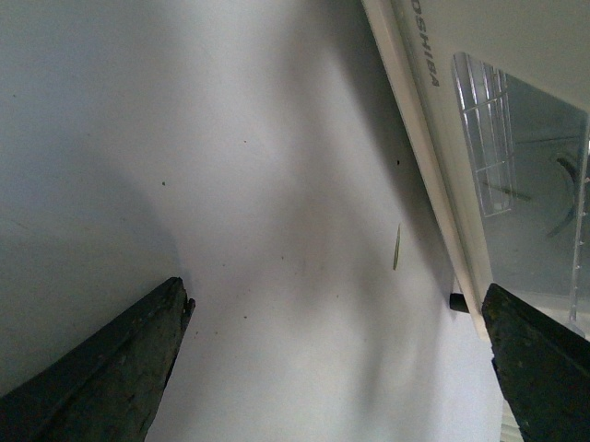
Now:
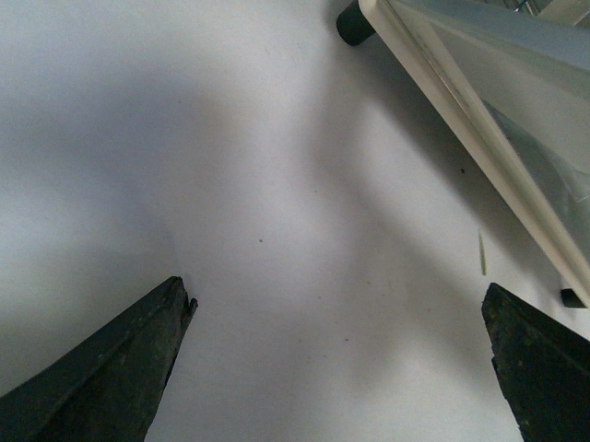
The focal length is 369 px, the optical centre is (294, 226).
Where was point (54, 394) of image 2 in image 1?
on the gripper
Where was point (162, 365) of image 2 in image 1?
on the gripper
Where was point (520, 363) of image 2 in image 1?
on the gripper
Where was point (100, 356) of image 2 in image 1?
on the gripper
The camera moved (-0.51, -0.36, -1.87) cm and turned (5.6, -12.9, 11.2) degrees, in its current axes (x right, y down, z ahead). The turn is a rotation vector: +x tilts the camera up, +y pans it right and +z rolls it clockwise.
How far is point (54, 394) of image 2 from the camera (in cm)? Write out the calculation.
Same point in image 1: it moves with the camera, so can't triangulate
Depth ≈ 6.0 cm
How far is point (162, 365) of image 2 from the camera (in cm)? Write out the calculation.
Same point in image 1: it moves with the camera, so can't triangulate
Depth ≈ 8.7 cm
